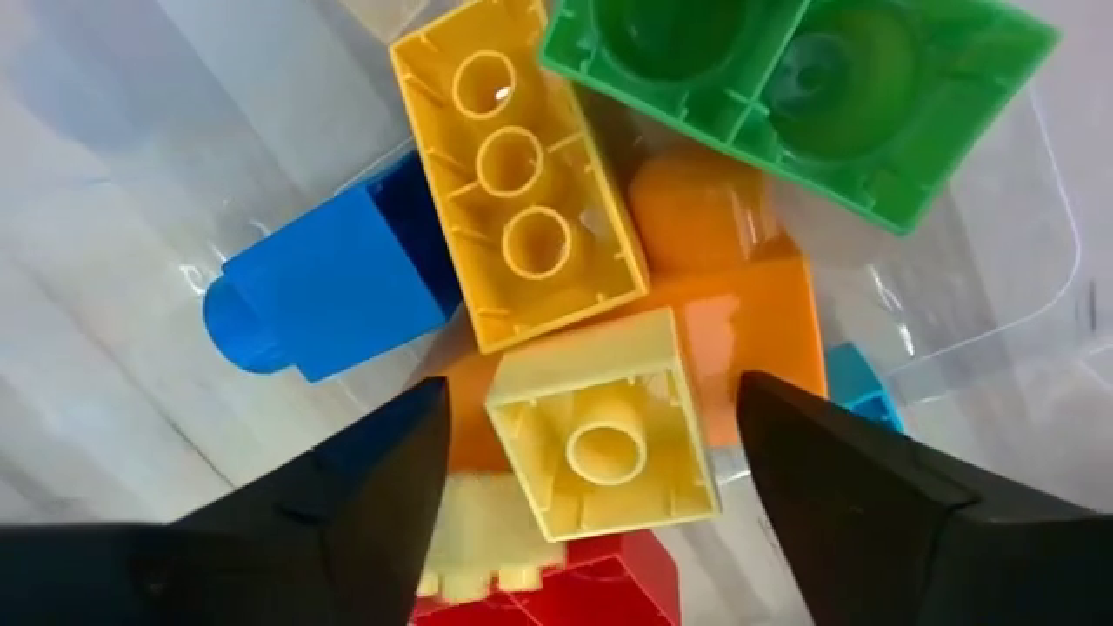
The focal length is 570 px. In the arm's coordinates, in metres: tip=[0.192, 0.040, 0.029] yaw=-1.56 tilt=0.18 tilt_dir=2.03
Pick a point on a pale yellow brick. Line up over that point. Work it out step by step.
Pale yellow brick: at (599, 442)
Going straight down, the gripper lands at: (609, 407)
Gap right in the image ≈ -0.001 m
Gap up in the image ≈ 0.001 m
Image right, in the arm's axes = (cos(yaw), sin(yaw)) = (cos(-1.56), sin(-1.56)) = (0.011, -1.000)
Image up, in the arm's axes = (-sin(yaw), cos(yaw)) = (1.000, 0.011)
Move = gap right × image right + gap up × image up = -0.001 × (0.011, -1.000) + 0.001 × (1.000, 0.011) = (0.001, 0.001) m
Goal = tip + move = (0.192, 0.040) + (0.001, 0.001) = (0.193, 0.041) m
Distance to move = √(0.001² + 0.001²) = 0.001 m
Already lined up (within 0.02 m)? 0.001 < 0.02, so yes
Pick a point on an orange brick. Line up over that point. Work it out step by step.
Orange brick: at (739, 286)
Going straight down, the gripper lands at: (609, 407)
Gap right in the image ≈ 0.022 m
Gap up in the image ≈ 0.023 m
Image right, in the arm's axes = (cos(yaw), sin(yaw)) = (cos(-1.56), sin(-1.56)) = (0.011, -1.000)
Image up, in the arm's axes = (-sin(yaw), cos(yaw)) = (1.000, 0.011)
Move = gap right × image right + gap up × image up = 0.022 × (0.011, -1.000) + 0.023 × (1.000, 0.011) = (0.023, -0.022) m
Goal = tip + move = (0.192, 0.040) + (0.023, -0.022) = (0.215, 0.018) m
Distance to move = √(0.023² + (-0.022)²) = 0.032 m
Already lined up (within 0.02 m)? 0.032 ≥ 0.02, so no
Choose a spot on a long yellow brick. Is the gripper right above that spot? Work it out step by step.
Long yellow brick: at (519, 166)
Going straight down, the gripper lands at: (609, 407)
Gap right in the image ≈ -0.020 m
Gap up in the image ≈ 0.043 m
Image right, in the arm's axes = (cos(yaw), sin(yaw)) = (cos(-1.56), sin(-1.56)) = (0.011, -1.000)
Image up, in the arm's axes = (-sin(yaw), cos(yaw)) = (1.000, 0.011)
Move = gap right × image right + gap up × image up = -0.020 × (0.011, -1.000) + 0.043 × (1.000, 0.011) = (0.043, 0.020) m
Goal = tip + move = (0.192, 0.040) + (0.043, 0.020) = (0.235, 0.060) m
Distance to move = √(0.043² + 0.020²) = 0.047 m
Lined up (within 0.02 m)? 0.047 ≥ 0.02, so no
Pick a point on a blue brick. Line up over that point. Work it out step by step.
Blue brick: at (322, 286)
Going straight down, the gripper lands at: (609, 407)
Gap right in the image ≈ -0.057 m
Gap up in the image ≈ 0.021 m
Image right, in the arm's axes = (cos(yaw), sin(yaw)) = (cos(-1.56), sin(-1.56)) = (0.011, -1.000)
Image up, in the arm's axes = (-sin(yaw), cos(yaw)) = (1.000, 0.011)
Move = gap right × image right + gap up × image up = -0.057 × (0.011, -1.000) + 0.021 × (1.000, 0.011) = (0.020, 0.057) m
Goal = tip + move = (0.192, 0.040) + (0.020, 0.057) = (0.212, 0.097) m
Distance to move = √(0.020² + 0.057²) = 0.060 m
Already lined up (within 0.02 m)? 0.060 ≥ 0.02, so no
